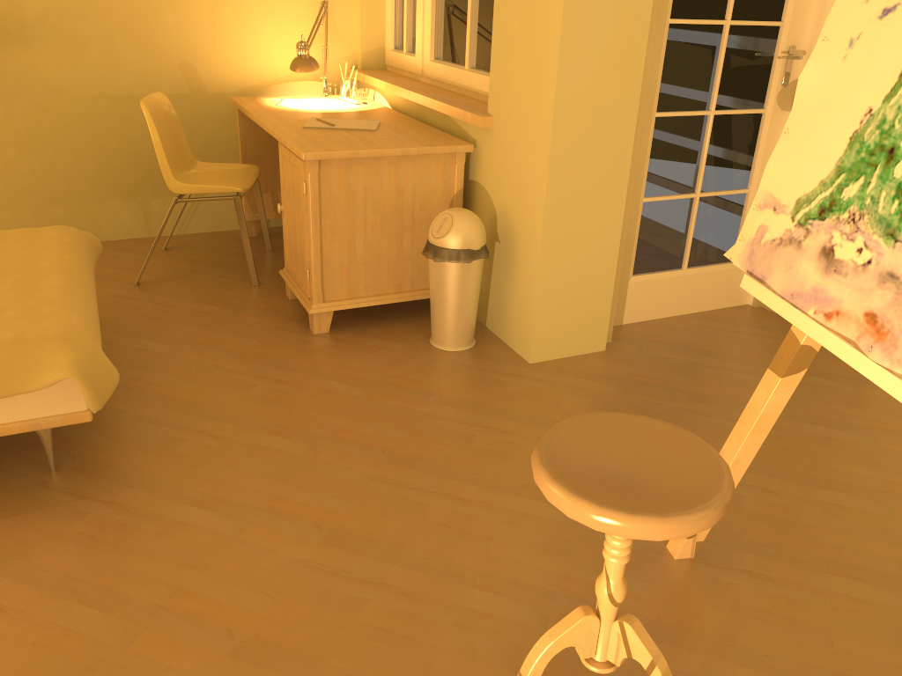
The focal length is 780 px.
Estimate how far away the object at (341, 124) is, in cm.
329.1
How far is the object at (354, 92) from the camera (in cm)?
391.2
